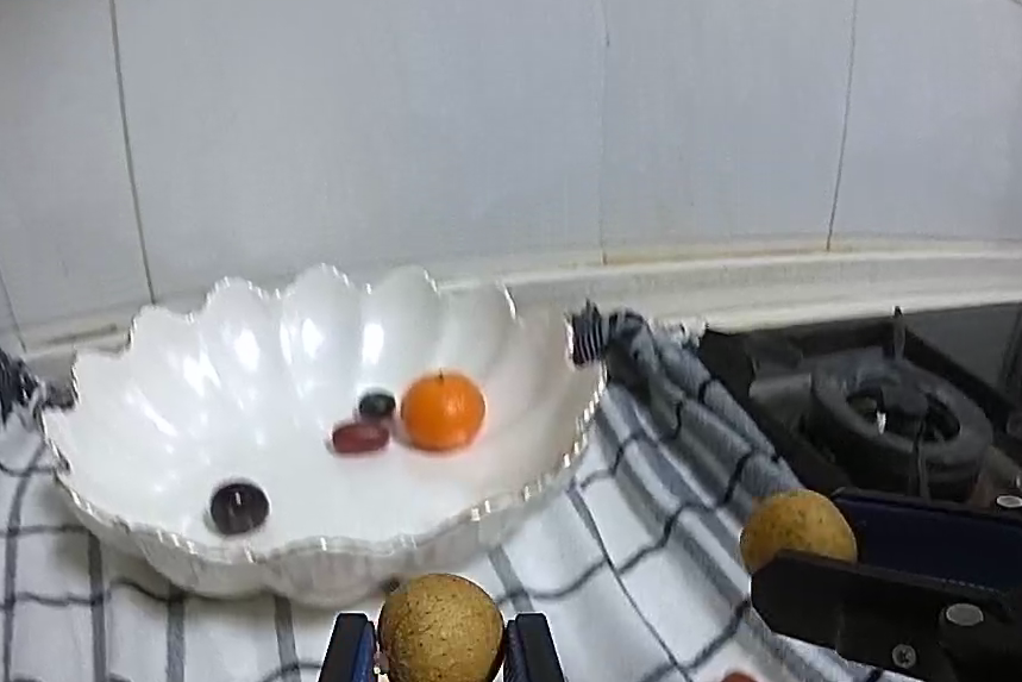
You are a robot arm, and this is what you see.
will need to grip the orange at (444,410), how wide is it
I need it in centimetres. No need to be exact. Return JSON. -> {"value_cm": 5}
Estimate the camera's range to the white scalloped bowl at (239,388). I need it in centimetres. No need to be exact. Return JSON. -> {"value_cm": 44}
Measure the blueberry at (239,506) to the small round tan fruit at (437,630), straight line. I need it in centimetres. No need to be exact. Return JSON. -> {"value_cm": 25}
